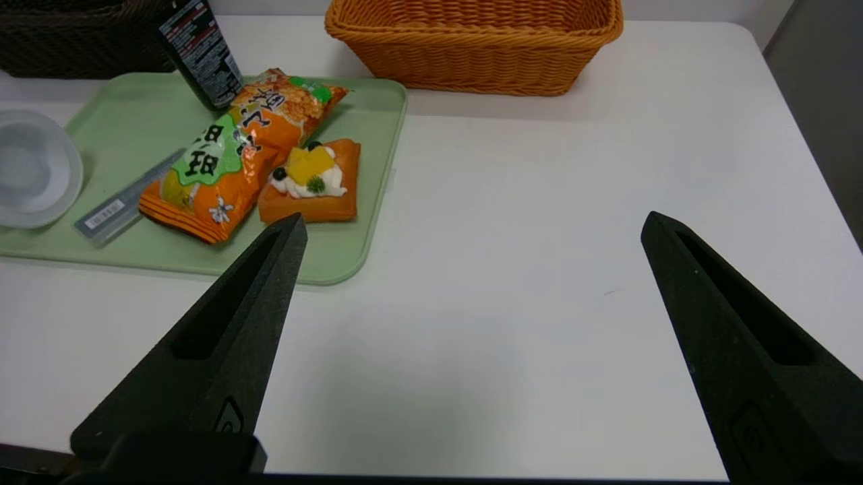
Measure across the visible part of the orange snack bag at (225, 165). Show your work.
Physical span ≈ 18.3 cm
Edge pixels: (175, 228), (298, 77)
Span in pixels = √((298 - 175)² + (228 - 77)²) = 195 px
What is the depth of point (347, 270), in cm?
36.3
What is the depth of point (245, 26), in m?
0.61
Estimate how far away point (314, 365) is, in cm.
32.3
